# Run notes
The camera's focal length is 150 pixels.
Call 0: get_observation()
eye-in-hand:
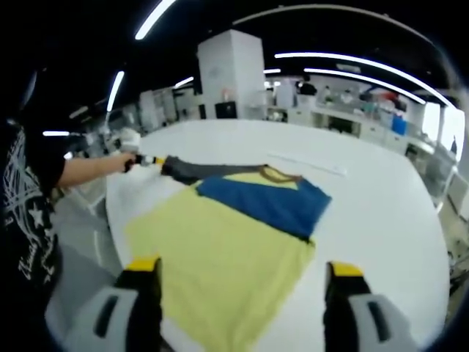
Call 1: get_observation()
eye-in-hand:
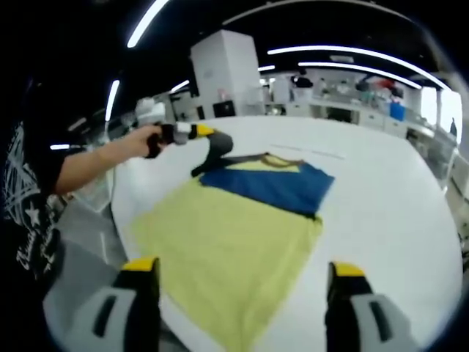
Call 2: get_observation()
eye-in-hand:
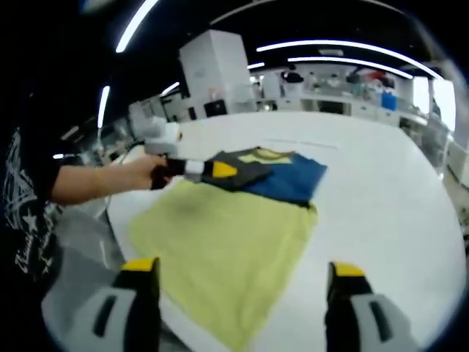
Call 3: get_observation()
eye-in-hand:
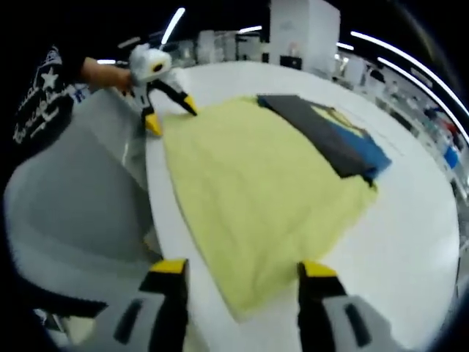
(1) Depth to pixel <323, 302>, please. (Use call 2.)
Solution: Around 4.9 inches.
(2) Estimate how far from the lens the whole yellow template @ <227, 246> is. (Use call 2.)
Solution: I'd say 8.9 inches.
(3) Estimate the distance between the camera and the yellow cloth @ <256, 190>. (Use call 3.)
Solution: Approximately 6.8 inches.
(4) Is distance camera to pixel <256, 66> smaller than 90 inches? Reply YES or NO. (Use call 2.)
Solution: NO
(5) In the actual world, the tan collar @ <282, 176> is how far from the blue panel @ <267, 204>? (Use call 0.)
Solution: Best guess: 5.2 inches.
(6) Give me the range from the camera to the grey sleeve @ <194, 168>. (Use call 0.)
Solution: It's roughly 19.9 inches from the lens.
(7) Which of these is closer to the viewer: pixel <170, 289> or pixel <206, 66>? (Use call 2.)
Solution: It looks like pixel <170, 289> is nearer.
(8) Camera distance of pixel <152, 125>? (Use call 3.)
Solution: About 9.5 inches.
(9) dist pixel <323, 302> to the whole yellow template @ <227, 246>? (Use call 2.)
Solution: I get 6.3 inches.
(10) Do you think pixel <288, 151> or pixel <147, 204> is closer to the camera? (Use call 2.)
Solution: That's pixel <147, 204>.
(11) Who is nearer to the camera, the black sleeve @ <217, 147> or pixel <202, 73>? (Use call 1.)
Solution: Looks like the black sleeve @ <217, 147>.
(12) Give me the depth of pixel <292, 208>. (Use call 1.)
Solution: Approximately 10.7 inches.
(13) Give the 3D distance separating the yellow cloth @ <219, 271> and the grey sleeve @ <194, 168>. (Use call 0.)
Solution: Around 14.5 inches.
